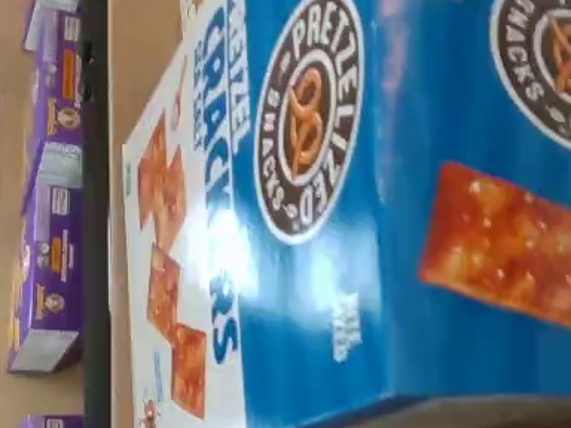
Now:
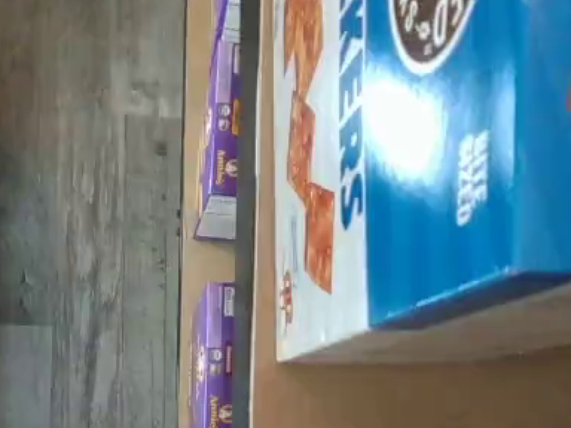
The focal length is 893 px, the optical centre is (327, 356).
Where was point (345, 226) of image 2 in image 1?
[219, 361]
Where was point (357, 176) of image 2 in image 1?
[230, 320]
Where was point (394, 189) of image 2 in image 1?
[271, 332]
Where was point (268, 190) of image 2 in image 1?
[124, 328]
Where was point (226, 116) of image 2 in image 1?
[45, 253]
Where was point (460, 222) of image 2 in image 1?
[338, 358]
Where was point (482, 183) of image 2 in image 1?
[356, 329]
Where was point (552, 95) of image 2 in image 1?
[406, 269]
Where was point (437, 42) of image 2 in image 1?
[305, 221]
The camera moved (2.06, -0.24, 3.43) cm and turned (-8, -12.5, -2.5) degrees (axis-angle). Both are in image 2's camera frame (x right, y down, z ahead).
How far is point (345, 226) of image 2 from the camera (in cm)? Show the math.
Same point in image 1: (219, 361)
Lens distortion: small
Corrected for the turn = (219, 361) rotated by (8, 12.5, 2.5) degrees = (417, 235)
Parallax in x = 417 - 345 = 72 px
Pixels from centre = 417 - 327 = 90 px
Depth = (focal length * move right - pixels from centre * move ahead) / parallax = (893 * 2.06 - 90 * 3.43) / 72 = (1839.58 - 308.7) / 72 = 1530.88 / 72 = 21.3 cm
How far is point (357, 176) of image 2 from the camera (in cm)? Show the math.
Same point in image 1: (230, 320)
Lens distortion: small
Corrected for the turn = (230, 320) rotated by (8, 12.5, 2.5) degrees = (430, 193)
Parallax in x = 430 - 357 = 73 px
Pixels from centre = 430 - 327 = 103 px
Depth = (focal length * move right - pixels from centre * move ahead) / parallax = (893 * 2.06 - 103 * 3.43) / 73 = (1839.58 - 353.29) / 73 = 1486.29 / 73 = 20.4 cm
